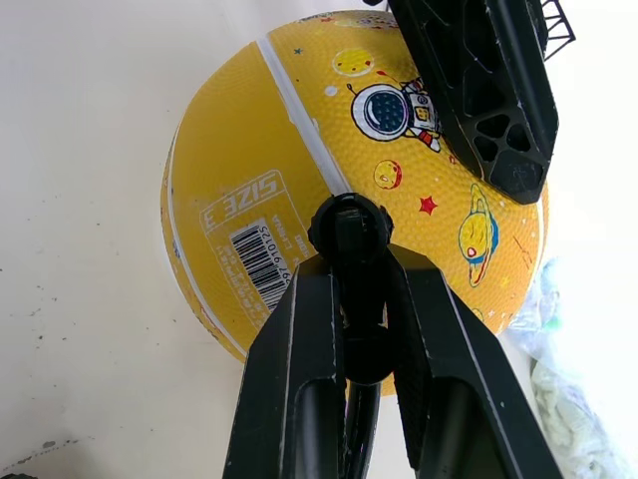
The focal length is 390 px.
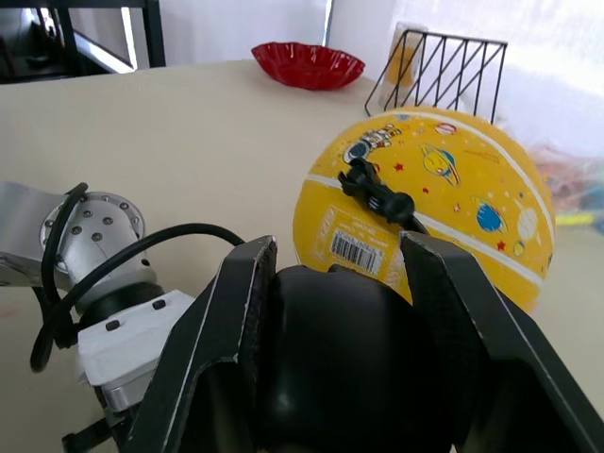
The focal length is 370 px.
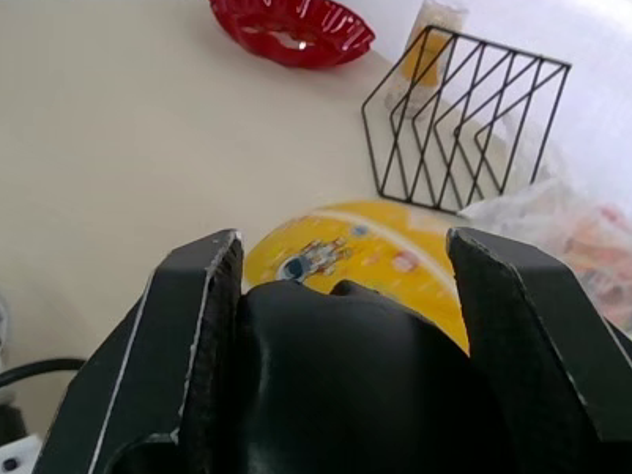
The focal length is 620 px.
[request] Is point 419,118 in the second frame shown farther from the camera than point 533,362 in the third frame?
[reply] yes
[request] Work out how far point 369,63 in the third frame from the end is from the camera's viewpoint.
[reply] around 113 mm
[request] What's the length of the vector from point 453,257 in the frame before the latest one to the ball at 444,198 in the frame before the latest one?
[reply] around 125 mm
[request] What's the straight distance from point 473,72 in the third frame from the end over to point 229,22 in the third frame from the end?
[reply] around 246 mm
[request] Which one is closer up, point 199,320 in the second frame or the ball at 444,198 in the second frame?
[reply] point 199,320 in the second frame
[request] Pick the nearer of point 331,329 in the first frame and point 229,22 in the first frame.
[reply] point 331,329 in the first frame
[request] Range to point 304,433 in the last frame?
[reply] around 70 mm
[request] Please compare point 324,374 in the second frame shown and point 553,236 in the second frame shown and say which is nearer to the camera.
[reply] point 324,374 in the second frame shown
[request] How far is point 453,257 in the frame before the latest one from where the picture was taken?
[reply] around 74 mm
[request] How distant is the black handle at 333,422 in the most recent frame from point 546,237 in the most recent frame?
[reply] around 579 mm
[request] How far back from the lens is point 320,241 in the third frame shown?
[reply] around 305 mm
